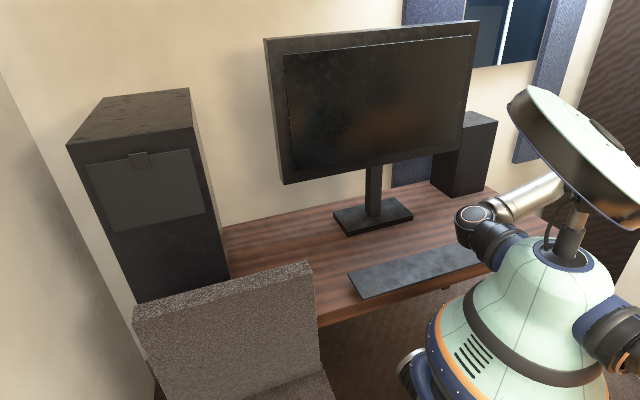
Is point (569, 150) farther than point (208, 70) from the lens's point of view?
No

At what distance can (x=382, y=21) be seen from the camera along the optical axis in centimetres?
136.3

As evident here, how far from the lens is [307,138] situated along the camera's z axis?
1.15 metres

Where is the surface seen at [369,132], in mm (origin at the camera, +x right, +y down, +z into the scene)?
(174, -238, 1216)

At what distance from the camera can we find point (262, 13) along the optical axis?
3.970 feet

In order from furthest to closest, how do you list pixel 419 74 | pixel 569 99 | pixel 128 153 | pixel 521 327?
1. pixel 569 99
2. pixel 419 74
3. pixel 128 153
4. pixel 521 327

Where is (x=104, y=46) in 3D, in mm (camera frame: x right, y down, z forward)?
(-690, -491, 1105)

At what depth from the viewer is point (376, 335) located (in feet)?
6.03

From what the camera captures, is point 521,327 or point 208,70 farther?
point 208,70

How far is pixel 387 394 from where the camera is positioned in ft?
5.14

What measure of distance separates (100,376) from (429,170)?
158.7cm

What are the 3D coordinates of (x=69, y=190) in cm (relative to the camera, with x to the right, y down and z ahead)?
(-92.3, -3.5, 127.2)

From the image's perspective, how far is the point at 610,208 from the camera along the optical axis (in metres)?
0.47

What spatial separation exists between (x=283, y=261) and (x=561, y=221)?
6.068ft

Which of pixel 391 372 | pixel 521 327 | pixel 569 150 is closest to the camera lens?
pixel 569 150

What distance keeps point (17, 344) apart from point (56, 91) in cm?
78.0

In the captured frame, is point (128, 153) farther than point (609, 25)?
No

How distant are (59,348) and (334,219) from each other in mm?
995

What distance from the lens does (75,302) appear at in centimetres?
107.0

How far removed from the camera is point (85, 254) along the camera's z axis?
1217 mm

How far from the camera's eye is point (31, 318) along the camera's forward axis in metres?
0.84

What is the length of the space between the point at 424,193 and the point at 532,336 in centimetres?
101.2

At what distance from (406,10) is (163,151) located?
1065mm
